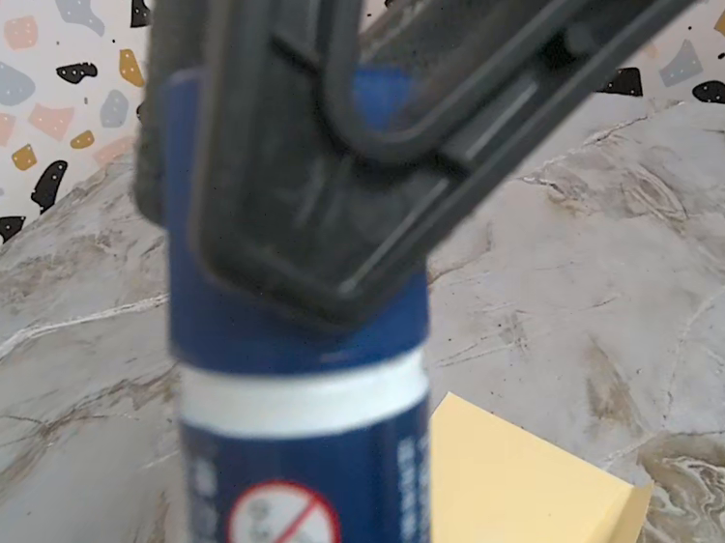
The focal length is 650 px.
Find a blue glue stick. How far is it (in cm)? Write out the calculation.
Pixel: (303, 527)
Edge pixels: (181, 432), (427, 423)
Size in pixels = √((427 − 181)² + (432 − 423)²) = 246 px
Actual size ≈ 2.2 cm
Distance from the camera = focal length × actual size ÷ size in pixels = 650 × 2.2 ÷ 246 = 5.8 cm
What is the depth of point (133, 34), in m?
0.679
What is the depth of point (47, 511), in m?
0.361
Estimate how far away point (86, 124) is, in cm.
64.9
